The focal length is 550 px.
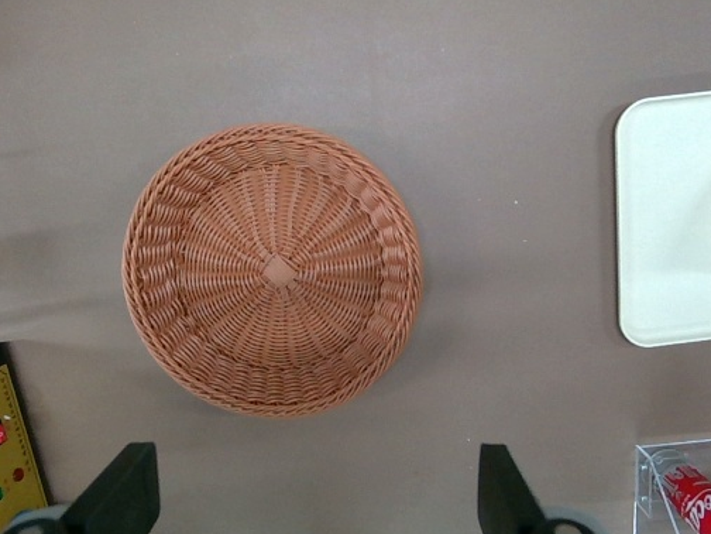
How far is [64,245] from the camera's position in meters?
0.587

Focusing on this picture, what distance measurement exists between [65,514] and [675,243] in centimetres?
62.4

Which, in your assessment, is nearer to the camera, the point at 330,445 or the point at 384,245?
the point at 384,245

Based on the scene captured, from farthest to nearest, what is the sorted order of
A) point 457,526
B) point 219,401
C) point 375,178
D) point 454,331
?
1. point 457,526
2. point 454,331
3. point 219,401
4. point 375,178

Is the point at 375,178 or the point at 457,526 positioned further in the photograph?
the point at 457,526

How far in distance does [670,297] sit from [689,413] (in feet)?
0.470

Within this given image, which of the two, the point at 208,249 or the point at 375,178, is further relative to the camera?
the point at 208,249

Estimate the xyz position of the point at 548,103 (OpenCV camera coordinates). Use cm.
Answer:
(19.7, -16.6, 55.8)

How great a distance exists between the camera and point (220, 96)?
55.8 cm

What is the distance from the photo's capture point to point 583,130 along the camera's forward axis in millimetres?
563

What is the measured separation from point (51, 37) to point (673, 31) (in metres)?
0.621

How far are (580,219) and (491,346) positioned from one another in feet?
0.548

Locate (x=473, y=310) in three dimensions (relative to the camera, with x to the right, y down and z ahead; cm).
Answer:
(12.9, 4.7, 59.9)

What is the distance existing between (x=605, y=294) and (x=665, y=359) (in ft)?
0.348

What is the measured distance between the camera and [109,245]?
58.7 centimetres

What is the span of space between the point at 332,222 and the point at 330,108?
0.116m

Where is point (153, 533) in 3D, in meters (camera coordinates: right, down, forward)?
(-0.243, 0.320, 0.651)

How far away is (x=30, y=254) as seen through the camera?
0.589m

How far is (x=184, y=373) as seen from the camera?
552mm

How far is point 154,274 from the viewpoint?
1.826 feet

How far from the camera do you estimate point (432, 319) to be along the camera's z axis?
601 millimetres

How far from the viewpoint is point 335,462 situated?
0.633 metres

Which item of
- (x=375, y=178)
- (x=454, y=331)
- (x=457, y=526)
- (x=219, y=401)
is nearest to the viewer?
(x=375, y=178)
